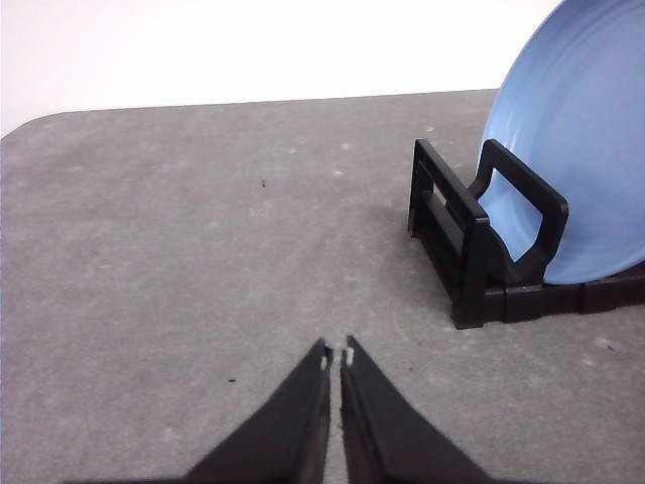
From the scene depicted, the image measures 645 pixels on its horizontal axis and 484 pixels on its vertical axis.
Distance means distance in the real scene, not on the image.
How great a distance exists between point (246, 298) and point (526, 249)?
0.645ft

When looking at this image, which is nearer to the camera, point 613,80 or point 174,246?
point 613,80

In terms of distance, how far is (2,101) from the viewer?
2.190 feet

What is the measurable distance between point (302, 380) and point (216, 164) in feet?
1.457

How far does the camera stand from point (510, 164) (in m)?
0.309

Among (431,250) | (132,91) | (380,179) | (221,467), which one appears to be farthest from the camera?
(132,91)

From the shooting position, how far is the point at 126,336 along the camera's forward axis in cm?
29.2

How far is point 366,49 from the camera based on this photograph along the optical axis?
671mm

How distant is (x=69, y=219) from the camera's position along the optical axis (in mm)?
418

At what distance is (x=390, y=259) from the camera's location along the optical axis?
1.153 ft

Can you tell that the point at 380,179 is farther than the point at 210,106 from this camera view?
No

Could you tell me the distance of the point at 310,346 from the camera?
279 millimetres

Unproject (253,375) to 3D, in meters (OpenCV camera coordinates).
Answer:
(-0.047, 0.077, 0.262)

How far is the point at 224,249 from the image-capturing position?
0.369 m

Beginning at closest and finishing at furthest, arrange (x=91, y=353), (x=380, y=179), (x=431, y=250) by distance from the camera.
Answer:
1. (x=91, y=353)
2. (x=431, y=250)
3. (x=380, y=179)

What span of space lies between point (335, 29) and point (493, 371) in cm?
55.0

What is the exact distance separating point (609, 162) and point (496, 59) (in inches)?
18.50

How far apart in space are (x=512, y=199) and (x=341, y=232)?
13.8 centimetres

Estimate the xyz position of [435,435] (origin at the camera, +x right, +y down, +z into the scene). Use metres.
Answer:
(0.017, 0.033, 0.079)

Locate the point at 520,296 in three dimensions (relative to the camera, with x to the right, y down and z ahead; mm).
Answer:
(113, 34, 281)

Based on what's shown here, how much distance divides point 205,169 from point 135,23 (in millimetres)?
288

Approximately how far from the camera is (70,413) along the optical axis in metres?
0.245

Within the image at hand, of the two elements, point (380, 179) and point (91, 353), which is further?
point (380, 179)
